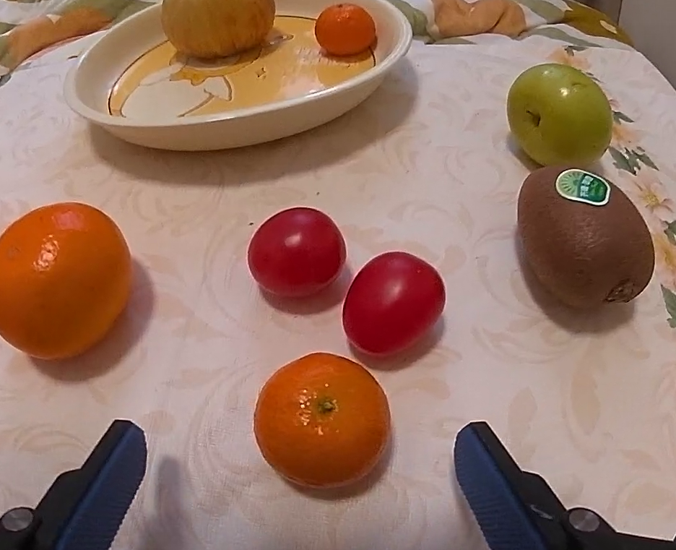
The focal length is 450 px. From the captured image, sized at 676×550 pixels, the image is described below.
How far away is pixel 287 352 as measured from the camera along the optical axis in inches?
5.77

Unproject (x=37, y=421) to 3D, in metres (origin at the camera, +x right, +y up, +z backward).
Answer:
(-0.109, -0.052, -0.128)

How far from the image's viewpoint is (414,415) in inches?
5.28

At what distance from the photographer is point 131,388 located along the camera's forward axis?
138mm

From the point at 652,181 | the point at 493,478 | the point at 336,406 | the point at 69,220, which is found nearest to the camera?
the point at 493,478

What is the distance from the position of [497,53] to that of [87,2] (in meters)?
0.833

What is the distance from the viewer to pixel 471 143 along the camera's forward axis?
213mm

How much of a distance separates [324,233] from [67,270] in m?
0.085

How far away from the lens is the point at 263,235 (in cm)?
14.8

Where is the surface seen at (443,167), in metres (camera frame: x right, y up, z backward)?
(0.050, 0.051, -0.201)

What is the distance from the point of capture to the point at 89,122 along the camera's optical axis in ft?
0.764

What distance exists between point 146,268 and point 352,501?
118 millimetres

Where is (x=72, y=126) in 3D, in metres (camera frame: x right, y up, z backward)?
(-0.164, 0.098, -0.233)

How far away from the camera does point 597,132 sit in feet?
0.568

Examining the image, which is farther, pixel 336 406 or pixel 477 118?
pixel 477 118

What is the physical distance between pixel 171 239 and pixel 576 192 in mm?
158

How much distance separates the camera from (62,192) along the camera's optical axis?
19.6cm

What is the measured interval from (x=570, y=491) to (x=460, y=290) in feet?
0.273

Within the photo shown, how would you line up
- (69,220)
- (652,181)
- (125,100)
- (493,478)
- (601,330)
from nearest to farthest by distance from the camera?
(493,478) → (69,220) → (601,330) → (652,181) → (125,100)

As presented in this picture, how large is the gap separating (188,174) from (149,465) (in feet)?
0.435

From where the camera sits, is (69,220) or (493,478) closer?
(493,478)

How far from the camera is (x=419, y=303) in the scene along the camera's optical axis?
13.4 cm

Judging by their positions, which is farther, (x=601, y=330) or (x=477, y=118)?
(x=477, y=118)
